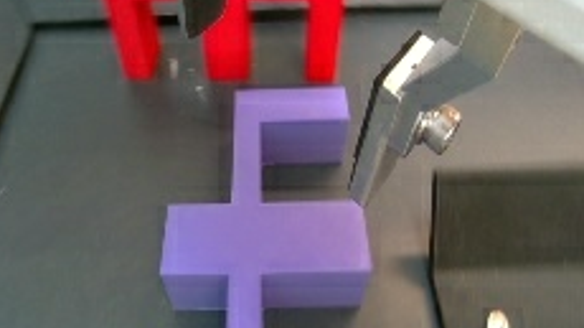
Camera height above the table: 19.9 cm
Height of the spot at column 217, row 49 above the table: 2.1 cm
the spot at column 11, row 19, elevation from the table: 1.9 cm
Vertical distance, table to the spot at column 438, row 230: 2.1 cm
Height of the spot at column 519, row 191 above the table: 3.2 cm
